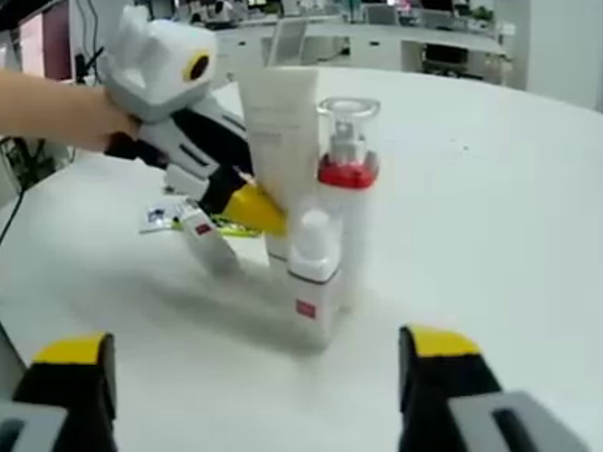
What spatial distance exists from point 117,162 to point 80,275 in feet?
1.015

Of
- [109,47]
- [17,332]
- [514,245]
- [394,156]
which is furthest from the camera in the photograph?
[394,156]

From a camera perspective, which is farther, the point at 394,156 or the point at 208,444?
the point at 394,156

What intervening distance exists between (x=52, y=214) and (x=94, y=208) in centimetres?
8.5

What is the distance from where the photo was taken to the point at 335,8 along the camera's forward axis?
4.571 m

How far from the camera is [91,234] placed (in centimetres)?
36.5

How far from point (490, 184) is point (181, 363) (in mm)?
435

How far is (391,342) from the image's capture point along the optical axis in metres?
0.242

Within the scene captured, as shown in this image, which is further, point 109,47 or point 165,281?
point 165,281

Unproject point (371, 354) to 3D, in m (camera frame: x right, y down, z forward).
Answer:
(0.056, 0.099, 0.235)

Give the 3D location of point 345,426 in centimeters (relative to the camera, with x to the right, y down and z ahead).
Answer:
(3.3, 13.5, 19.0)

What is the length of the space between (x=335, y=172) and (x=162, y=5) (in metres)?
5.883

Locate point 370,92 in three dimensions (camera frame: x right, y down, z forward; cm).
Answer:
(18.6, -33.8, 78.5)

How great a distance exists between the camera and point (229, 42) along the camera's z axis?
2.484 metres

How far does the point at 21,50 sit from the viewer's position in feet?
1.897

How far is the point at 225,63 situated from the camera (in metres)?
2.597

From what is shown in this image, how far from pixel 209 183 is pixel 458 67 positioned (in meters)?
3.394

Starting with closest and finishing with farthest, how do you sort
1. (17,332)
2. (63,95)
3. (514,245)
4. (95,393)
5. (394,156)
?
(95,393) → (63,95) → (17,332) → (514,245) → (394,156)

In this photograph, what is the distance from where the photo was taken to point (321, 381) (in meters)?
0.220

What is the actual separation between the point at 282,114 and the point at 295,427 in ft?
0.687

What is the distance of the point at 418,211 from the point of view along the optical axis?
372 mm

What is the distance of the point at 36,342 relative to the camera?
0.225 meters
